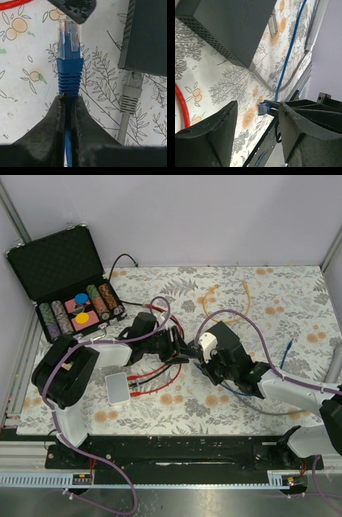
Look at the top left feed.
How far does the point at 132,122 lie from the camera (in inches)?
8.16

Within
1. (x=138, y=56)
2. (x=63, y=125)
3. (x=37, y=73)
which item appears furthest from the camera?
(x=37, y=73)

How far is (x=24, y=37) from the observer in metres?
0.20

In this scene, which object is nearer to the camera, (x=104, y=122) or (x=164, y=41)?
(x=164, y=41)

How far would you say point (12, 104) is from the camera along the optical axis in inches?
7.86

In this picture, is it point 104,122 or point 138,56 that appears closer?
point 138,56

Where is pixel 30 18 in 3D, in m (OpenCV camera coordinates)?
(-0.043, -0.053, 0.196)

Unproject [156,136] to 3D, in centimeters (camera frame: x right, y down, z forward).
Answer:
(6.0, 4.4, 20.9)

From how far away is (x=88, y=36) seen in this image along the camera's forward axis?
7.88 inches

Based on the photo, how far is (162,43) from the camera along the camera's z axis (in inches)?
7.05

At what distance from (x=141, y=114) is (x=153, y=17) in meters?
0.08

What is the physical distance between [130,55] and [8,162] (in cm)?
15.5

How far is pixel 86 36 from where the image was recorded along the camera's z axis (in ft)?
0.66

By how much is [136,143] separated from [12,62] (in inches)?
4.78

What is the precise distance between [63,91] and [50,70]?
2.58 inches

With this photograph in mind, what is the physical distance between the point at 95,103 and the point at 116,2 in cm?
8.4

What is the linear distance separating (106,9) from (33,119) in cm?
10.7

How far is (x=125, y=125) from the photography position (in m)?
0.20

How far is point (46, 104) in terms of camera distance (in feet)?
0.66

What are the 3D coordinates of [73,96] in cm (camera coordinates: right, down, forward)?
(-0.6, 0.7, 13.9)

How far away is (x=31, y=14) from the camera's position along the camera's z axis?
196 millimetres

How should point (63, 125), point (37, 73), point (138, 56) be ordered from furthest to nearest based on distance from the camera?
point (37, 73) → point (138, 56) → point (63, 125)

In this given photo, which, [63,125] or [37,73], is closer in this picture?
[63,125]
